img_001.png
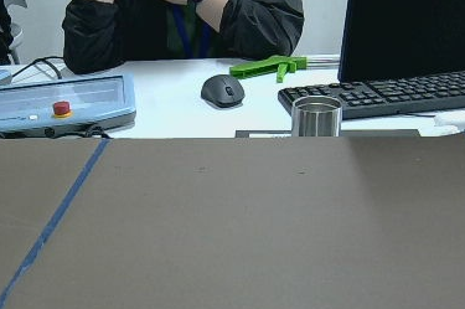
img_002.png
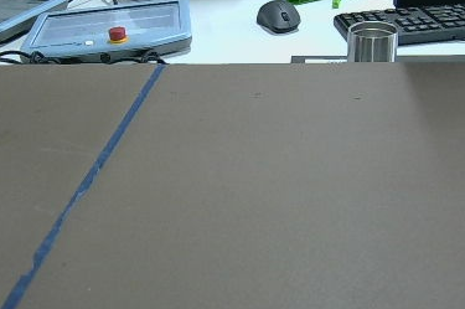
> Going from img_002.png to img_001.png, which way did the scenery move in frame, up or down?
Down.
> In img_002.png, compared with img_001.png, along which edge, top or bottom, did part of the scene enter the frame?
Bottom.
